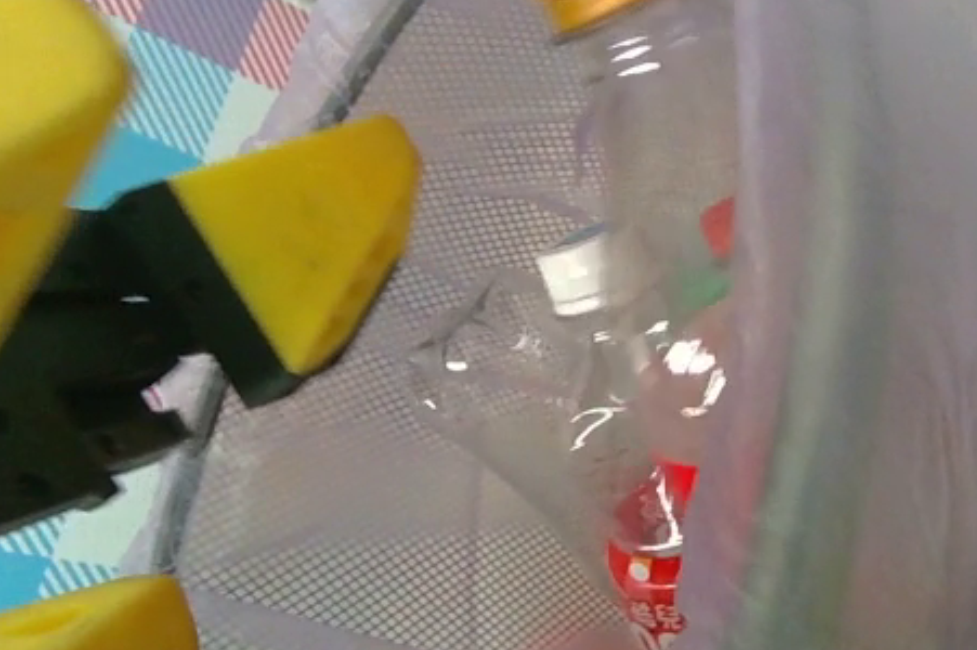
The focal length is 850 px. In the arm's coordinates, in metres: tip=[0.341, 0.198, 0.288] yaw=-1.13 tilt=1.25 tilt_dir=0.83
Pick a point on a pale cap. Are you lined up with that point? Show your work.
Pale cap: pixel (577, 274)
Spot straight below the gripper: right of the image
Error right in the image ≈ -0.109 m
Error up in the image ≈ 0.146 m
Image right, in the arm's axes = (cos(yaw), sin(yaw)) = (cos(-1.13), sin(-1.13)) = (0.427, -0.904)
Image up, in the arm's axes = (-sin(yaw), cos(yaw)) = (0.904, 0.427)
Move = error right × image right + error up × image up = -0.109 × (0.427, -0.904) + 0.146 × (0.904, 0.427) = (0.085, 0.161) m
New position = tip + move = (0.341, 0.198) + (0.085, 0.161) = (0.426, 0.359) m
Distance to move = √(0.085² + 0.161²) = 0.182 m
Lined up (within 0.02 m)? 0.182 ≥ 0.02, so no
